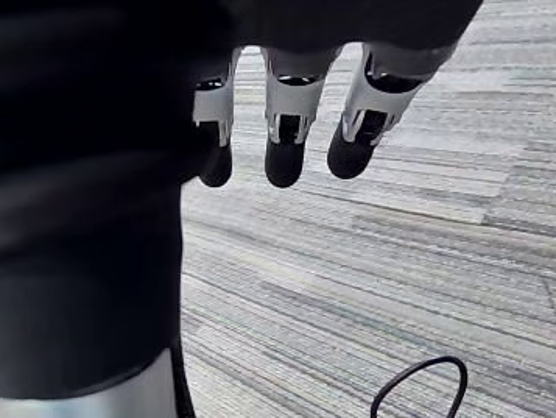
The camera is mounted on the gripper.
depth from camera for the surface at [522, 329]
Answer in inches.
18.2 in
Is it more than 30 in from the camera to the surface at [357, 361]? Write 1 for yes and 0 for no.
0
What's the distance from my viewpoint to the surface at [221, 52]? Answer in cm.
6.7 cm
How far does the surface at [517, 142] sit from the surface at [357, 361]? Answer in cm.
33.4 cm
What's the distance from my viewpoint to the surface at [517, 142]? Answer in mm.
628 mm
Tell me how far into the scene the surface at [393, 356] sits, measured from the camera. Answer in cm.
48.4 cm
